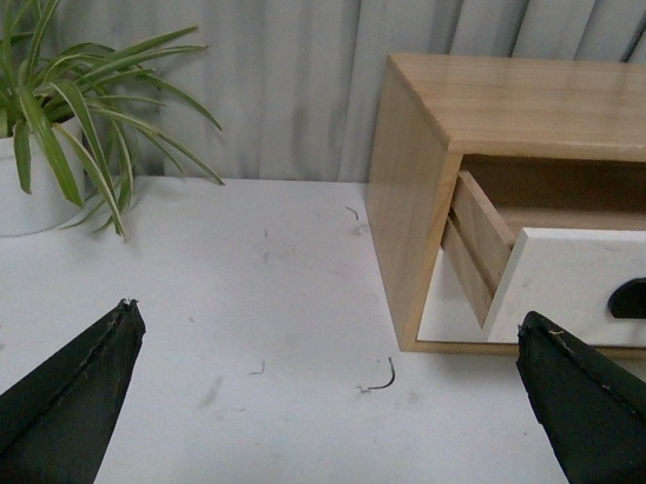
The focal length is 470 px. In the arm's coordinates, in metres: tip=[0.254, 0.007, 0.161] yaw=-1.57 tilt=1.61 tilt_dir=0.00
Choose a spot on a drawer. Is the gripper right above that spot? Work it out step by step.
Drawer: pixel (544, 236)
Going straight down, the gripper lands: below the picture
Error right in the picture ~ 0.127 m
Error up in the picture ~ 0.122 m
Picture right, in the arm's axes = (cos(yaw), sin(yaw)) = (cos(-1.57), sin(-1.57)) = (0.001, -1.000)
Picture up, in the arm's axes = (-sin(yaw), cos(yaw)) = (1.000, 0.001)
Move = error right * picture right + error up * picture up = 0.127 * (0.001, -1.000) + 0.122 * (1.000, 0.001) = (0.122, -0.127) m
New position = tip + move = (0.254, 0.007) + (0.122, -0.127) = (0.376, -0.120) m
Distance to move = sqrt(0.122**2 + (-0.127)**2) = 0.176 m
Lined up (within 0.02 m)? 0.176 >= 0.02, so no
